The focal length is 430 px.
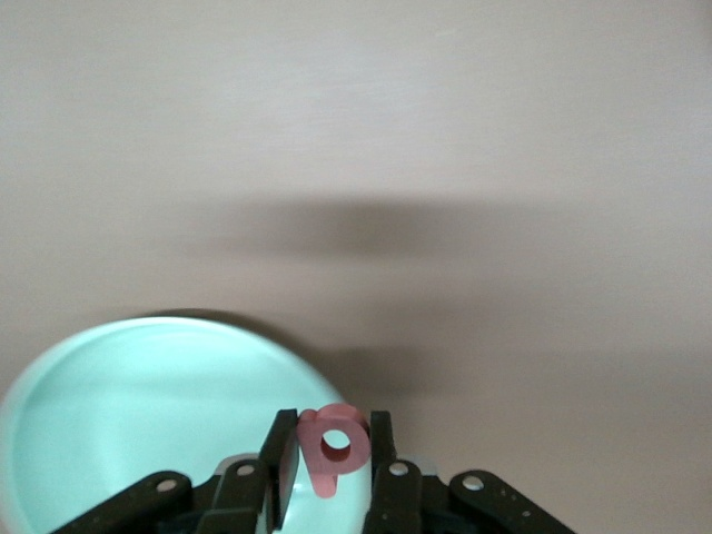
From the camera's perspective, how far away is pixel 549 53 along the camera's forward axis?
20.9cm

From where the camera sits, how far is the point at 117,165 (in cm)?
21.9

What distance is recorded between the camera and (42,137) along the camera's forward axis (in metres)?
0.21

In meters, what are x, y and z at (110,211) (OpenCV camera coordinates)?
(-0.131, -0.032, 0.225)

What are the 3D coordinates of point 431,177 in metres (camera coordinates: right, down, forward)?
(0.037, -0.049, 0.223)

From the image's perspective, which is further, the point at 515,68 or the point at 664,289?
the point at 664,289

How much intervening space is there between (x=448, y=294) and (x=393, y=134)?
0.09m

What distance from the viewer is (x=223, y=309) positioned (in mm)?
240

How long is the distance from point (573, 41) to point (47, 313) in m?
0.31

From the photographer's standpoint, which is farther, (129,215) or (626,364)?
(626,364)

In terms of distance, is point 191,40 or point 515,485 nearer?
point 191,40

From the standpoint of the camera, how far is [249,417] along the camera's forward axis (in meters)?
0.25

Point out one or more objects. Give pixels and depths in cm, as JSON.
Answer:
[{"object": "pale green plate", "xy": [134, 413], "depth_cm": 25.0}]

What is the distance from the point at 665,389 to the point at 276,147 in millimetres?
265

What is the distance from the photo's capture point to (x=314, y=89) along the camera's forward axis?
0.21 meters

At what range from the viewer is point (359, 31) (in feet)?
0.67

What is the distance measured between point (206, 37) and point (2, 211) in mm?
141

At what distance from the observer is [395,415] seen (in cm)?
25.8
